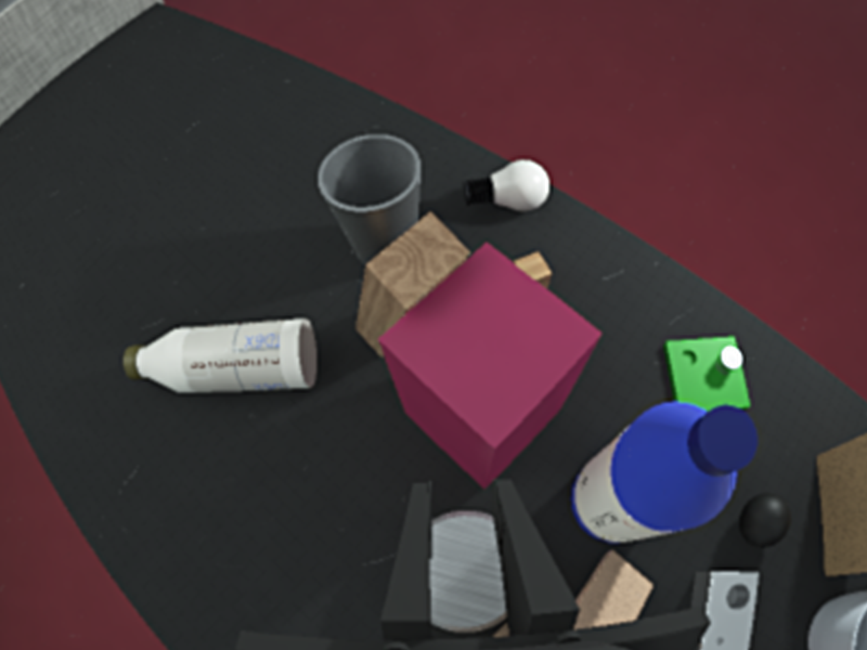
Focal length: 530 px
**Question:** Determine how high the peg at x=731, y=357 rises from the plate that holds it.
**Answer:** 15 mm

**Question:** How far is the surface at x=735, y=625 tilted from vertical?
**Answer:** 90°

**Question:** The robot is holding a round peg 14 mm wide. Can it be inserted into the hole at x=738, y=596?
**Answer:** yes

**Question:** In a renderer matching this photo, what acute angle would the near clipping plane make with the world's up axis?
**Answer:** 64°

